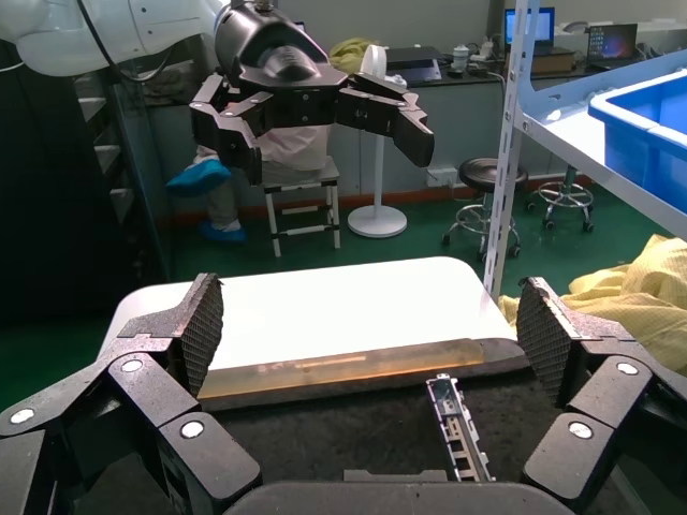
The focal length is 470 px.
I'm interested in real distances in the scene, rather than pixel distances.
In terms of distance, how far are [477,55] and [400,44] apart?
0.453 meters

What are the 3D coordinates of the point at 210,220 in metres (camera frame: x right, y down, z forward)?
(-0.726, -0.203, 2.567)

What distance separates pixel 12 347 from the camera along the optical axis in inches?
76.10

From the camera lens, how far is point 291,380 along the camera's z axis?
55.9cm

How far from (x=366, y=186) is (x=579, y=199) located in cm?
122.8

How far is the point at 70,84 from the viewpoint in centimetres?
150.2

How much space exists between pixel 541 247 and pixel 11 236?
7.904 ft

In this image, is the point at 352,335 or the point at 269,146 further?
the point at 269,146

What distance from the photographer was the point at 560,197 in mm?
2615

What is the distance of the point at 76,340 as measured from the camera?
1955 mm

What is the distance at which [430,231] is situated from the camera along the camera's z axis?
2.635m

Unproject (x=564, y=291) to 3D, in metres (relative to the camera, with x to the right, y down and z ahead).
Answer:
(1.020, 0.156, 2.154)

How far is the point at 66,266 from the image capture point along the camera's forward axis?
1.859 m

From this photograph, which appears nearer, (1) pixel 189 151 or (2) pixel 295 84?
(2) pixel 295 84

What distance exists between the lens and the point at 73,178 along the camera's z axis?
167.2 cm

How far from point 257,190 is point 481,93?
1.369 meters

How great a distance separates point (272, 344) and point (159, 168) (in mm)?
1952

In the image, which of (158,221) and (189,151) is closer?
(158,221)

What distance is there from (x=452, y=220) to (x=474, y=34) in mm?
1145

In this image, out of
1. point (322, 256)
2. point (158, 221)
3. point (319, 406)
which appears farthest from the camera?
point (322, 256)

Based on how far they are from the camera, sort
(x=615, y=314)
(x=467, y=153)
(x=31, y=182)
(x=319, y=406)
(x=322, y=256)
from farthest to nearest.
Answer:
(x=467, y=153)
(x=322, y=256)
(x=31, y=182)
(x=615, y=314)
(x=319, y=406)

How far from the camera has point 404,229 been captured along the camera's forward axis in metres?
2.618

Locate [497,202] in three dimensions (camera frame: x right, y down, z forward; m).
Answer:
(0.229, -0.082, 0.698)
